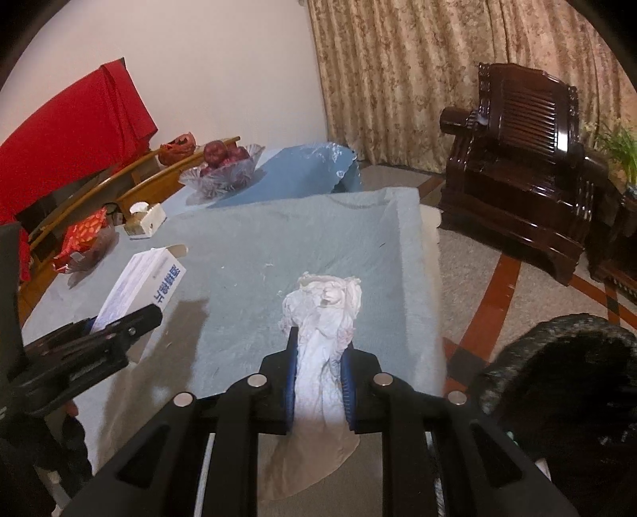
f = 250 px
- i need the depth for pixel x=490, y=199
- 0.867 meters.
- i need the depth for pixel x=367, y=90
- 1.680 meters.
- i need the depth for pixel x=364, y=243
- 0.314 meters.
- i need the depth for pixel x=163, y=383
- 0.204 meters.
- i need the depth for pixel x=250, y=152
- 0.659 meters.
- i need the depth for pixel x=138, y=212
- 0.506 meters.
